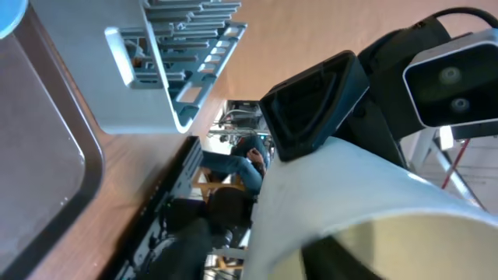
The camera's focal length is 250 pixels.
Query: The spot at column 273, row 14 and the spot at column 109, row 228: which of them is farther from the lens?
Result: the spot at column 273, row 14
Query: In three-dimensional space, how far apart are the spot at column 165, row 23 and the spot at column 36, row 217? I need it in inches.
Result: 9.2 inches
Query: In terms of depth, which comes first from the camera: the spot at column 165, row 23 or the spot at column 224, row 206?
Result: the spot at column 165, row 23
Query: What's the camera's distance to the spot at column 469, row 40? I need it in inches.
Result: 5.3 inches
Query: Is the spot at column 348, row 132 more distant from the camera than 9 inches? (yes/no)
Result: no
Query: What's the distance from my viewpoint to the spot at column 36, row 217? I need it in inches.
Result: 9.1 inches
